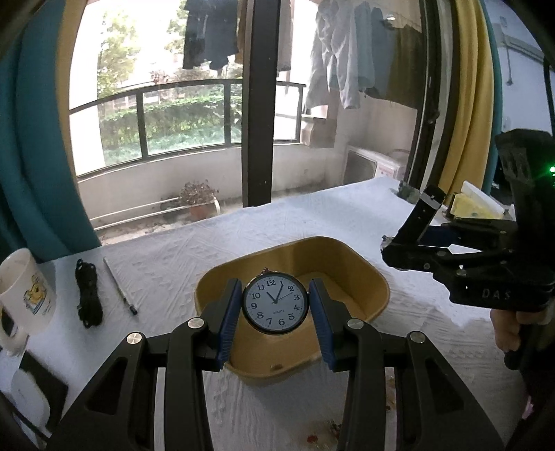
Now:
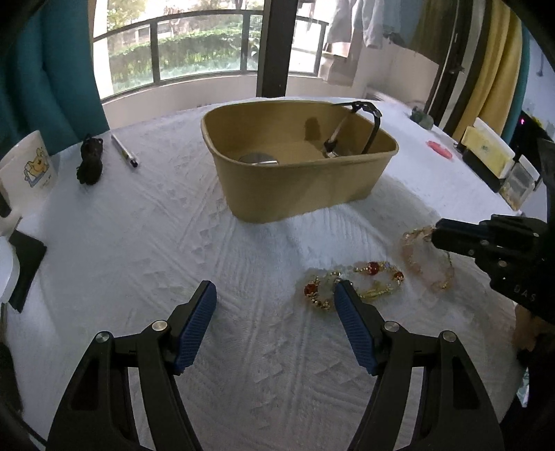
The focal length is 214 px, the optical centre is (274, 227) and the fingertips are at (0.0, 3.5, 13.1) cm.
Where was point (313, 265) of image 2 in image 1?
[313, 417]
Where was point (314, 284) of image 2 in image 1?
[314, 434]
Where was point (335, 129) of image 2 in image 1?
[325, 268]
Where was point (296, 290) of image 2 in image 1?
[300, 439]
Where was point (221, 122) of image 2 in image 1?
[210, 284]
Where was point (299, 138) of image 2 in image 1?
[289, 277]
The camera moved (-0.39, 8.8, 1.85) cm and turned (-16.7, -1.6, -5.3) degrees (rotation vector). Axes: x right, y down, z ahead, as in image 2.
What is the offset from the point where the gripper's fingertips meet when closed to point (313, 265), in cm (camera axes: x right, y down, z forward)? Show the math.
Same point in image 1: (313, 417)
Lens distortion: too large to triangulate
Estimated depth ~ 13.9 cm
Right of the camera = (x - centre x) * depth / focal length = (313 - 274) * 13.9 / 214 = 2.5 cm
Down from the camera = (y - centre y) * depth / focal length = (265 - 227) * 13.9 / 214 = 2.5 cm
Offset = (right, down, depth) - fingertips = (2.5, 2.5, 13.9) - (0.0, 3.5, 13.1) = (2.5, -1.0, 0.8) cm
Between the fingers? maybe
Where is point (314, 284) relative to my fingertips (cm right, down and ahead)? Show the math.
Same point in image 1: (314, 434)
Lens distortion: too large to triangulate
Estimated depth ~ 12.4 cm
Right of the camera ~ 2.4 cm
Down from the camera ~ 3.5 cm
Offset = (right, down, depth) - fingertips = (2.4, 3.5, 12.4) - (0.0, 3.5, 13.1) = (2.4, 0.0, -0.7) cm
Between the fingers? maybe
